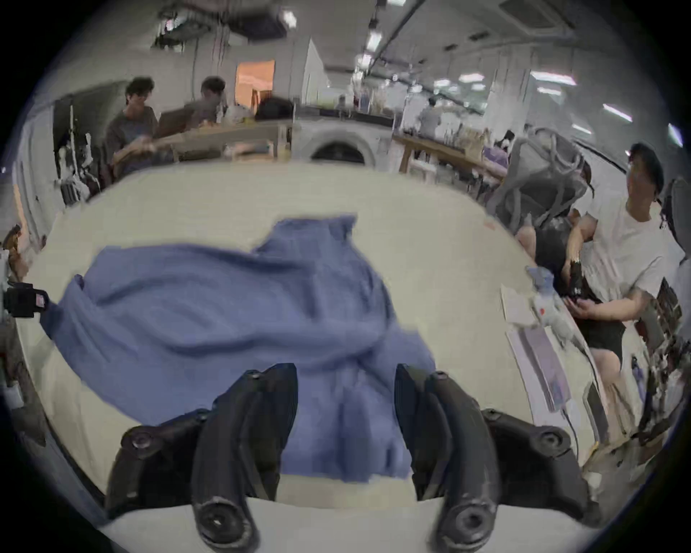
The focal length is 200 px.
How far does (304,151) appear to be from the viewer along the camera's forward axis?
1060 mm

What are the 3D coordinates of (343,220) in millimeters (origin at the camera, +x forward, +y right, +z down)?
(383, -4, -107)

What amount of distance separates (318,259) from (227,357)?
18.3 cm

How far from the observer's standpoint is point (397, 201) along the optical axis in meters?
0.576

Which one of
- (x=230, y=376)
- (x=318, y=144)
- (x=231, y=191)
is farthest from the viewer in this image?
(x=318, y=144)

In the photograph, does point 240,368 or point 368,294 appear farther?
point 368,294

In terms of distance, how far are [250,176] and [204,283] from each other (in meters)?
0.503

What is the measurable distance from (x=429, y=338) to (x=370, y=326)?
0.279 feet

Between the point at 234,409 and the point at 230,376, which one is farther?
the point at 230,376

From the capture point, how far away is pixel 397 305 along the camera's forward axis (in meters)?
0.275

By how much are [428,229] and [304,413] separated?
45.8cm

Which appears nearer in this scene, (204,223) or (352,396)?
(352,396)

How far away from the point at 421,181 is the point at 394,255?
716 millimetres

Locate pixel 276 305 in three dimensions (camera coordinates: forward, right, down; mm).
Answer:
(239, -84, 35)

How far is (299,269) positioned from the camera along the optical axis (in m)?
0.281

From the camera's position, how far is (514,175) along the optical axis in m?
0.795

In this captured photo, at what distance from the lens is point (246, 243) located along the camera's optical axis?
327mm

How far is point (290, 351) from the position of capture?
7.78 inches

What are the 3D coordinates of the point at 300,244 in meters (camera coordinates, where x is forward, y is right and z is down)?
(0.326, -0.073, -0.053)

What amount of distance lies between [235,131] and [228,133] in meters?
0.048

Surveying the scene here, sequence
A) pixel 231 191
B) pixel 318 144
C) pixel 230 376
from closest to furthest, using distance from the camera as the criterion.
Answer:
pixel 230 376 → pixel 231 191 → pixel 318 144

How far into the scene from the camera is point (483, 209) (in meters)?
0.757

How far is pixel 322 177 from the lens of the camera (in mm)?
649
